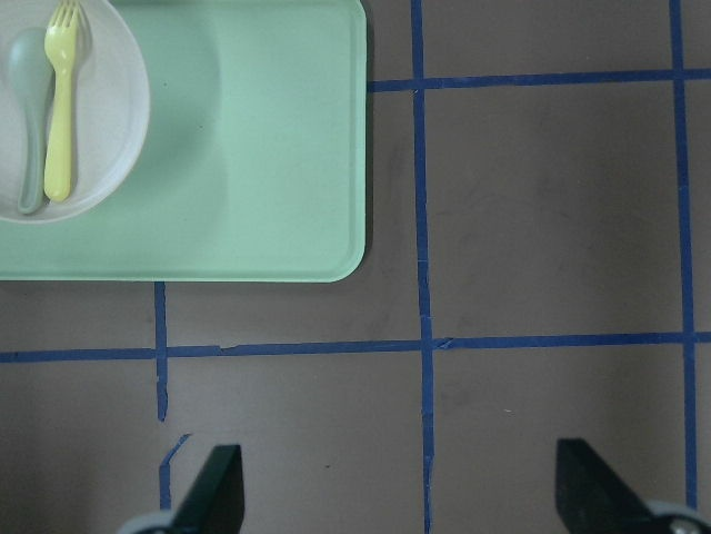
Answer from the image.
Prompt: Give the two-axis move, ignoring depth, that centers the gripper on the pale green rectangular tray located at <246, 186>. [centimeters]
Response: For the TCP to aim directly at the pale green rectangular tray located at <246, 186>, the required in-plane correction is 12 centimetres to the left and 10 centimetres up.

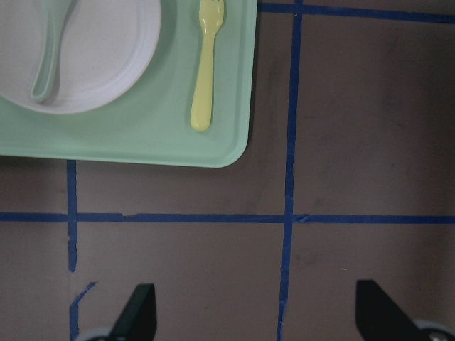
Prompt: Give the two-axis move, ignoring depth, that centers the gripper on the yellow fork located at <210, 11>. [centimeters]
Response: For the TCP to aim directly at the yellow fork located at <210, 11>, the required in-plane correction is 3 centimetres to the left and 21 centimetres up.

